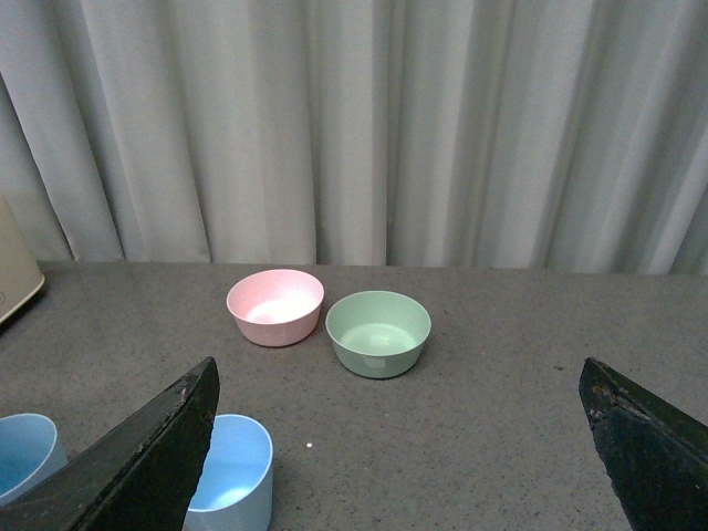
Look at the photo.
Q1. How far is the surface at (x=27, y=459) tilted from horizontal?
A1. About 71°

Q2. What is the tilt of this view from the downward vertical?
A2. About 61°

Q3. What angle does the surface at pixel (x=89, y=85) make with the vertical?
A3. About 2°

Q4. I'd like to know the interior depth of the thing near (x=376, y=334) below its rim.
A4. About 45 millimetres

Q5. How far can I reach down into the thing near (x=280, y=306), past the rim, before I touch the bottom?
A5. About 45 millimetres

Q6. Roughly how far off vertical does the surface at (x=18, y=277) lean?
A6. About 2°

